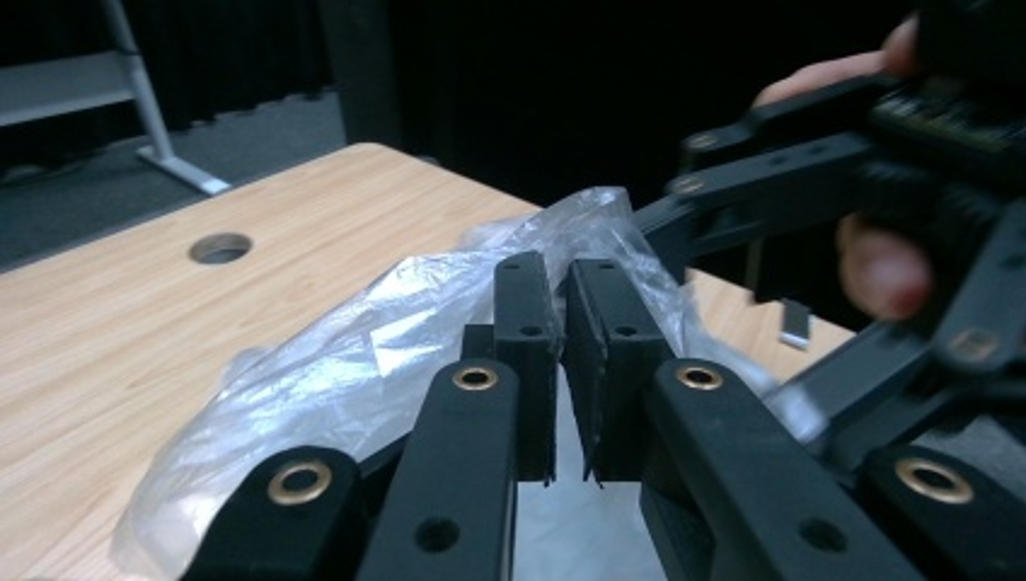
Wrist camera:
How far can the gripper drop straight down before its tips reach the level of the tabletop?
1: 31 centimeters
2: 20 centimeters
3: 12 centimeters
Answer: 2
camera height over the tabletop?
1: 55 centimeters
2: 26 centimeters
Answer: 2
